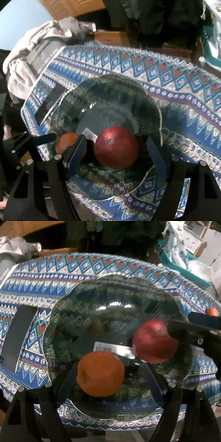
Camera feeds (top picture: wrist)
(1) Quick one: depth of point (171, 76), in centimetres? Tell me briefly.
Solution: The z-distance from the camera to point (171, 76) is 19.5 centimetres.
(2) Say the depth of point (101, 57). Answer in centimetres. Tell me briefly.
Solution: Along the camera's viewing axis, point (101, 57) is 29.1 centimetres out.
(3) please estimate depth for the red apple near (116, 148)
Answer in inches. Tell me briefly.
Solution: The z-distance from the camera to the red apple near (116, 148) is 5.5 inches.
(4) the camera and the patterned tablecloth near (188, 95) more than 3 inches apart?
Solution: Yes.
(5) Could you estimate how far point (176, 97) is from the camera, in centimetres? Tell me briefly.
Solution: The estimated depth of point (176, 97) from the camera is 17.1 centimetres.
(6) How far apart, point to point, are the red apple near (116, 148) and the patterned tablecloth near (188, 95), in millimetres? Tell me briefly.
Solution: From the red apple near (116, 148) to the patterned tablecloth near (188, 95) it is 154 millimetres.
